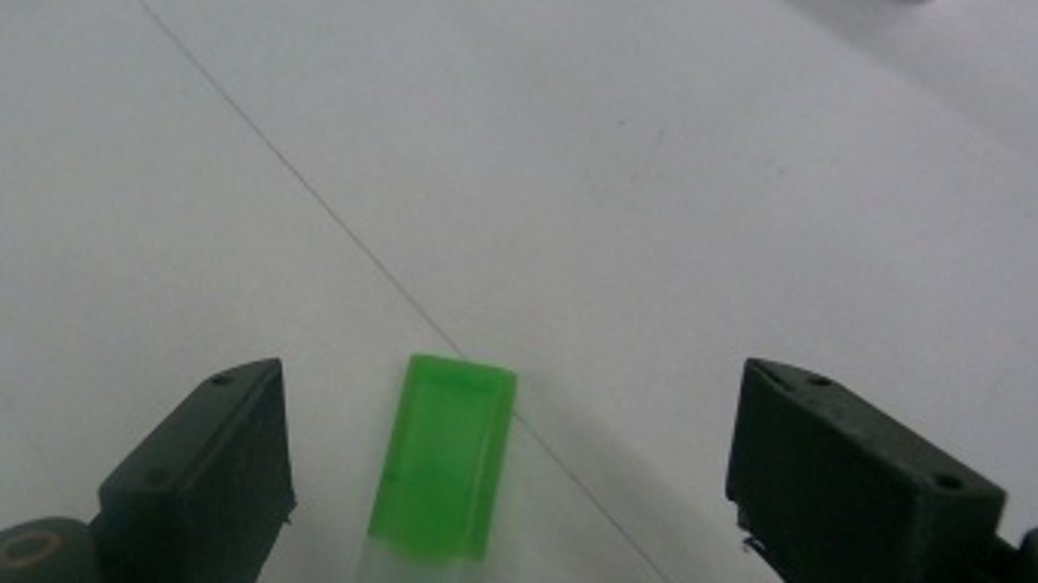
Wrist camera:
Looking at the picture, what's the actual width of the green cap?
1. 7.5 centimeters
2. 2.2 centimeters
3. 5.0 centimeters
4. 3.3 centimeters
2
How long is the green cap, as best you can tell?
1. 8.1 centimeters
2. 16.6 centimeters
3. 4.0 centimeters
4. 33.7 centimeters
3
